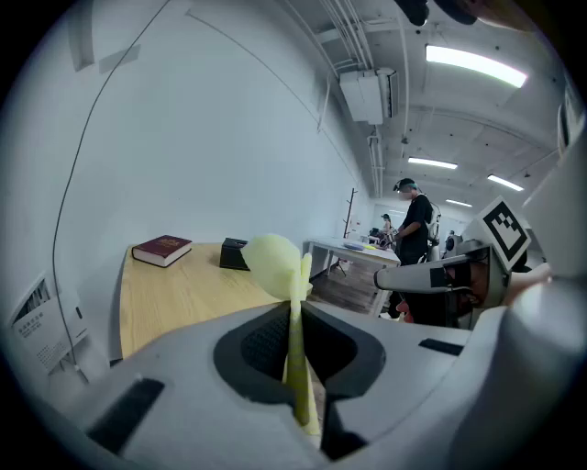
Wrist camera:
1. Is pixel x=215, y=280 located more distant from the camera compared to the pale yellow cloth at x=275, y=261?
(A) Yes (B) No
(A) Yes
2. Is pixel x=170, y=298 located more distant from the camera compared to pixel x=320, y=117?
(A) Yes (B) No
(B) No
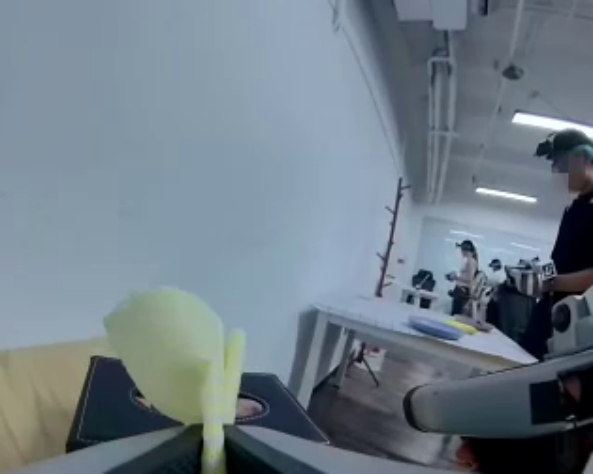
3. Is pixel x=339, y=427 located more distant from the camera compared to pixel x=298, y=341?
(A) Yes (B) No
(A) Yes
4. Is the box at x=106, y=399 located more distant from the camera compared to the cloth at x=170, y=343?
(A) Yes (B) No
(A) Yes
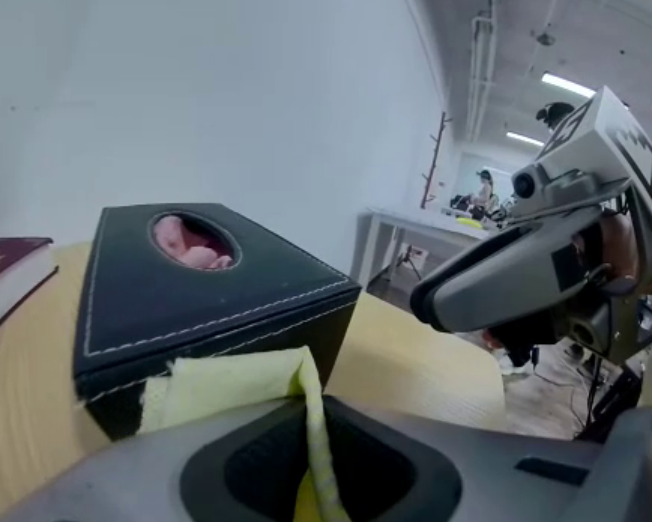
5. Is pixel x=413, y=109 located more distant from the camera compared to pixel x=461, y=343?
(A) No (B) Yes
(B) Yes
6. Is pixel x=331, y=402 located more distant from the camera compared to pixel x=238, y=145?
(A) No (B) Yes
(A) No
